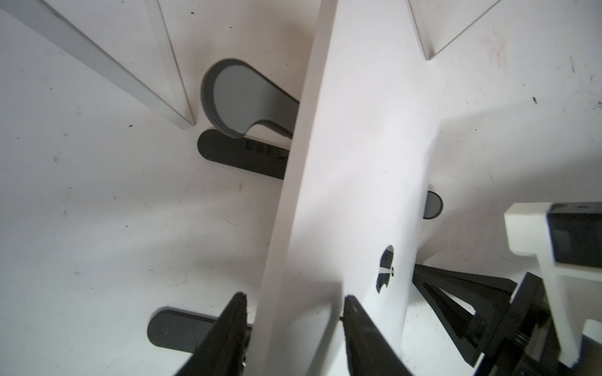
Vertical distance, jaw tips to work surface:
12.5 cm
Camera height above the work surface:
22.1 cm
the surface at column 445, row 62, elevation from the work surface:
0.0 cm
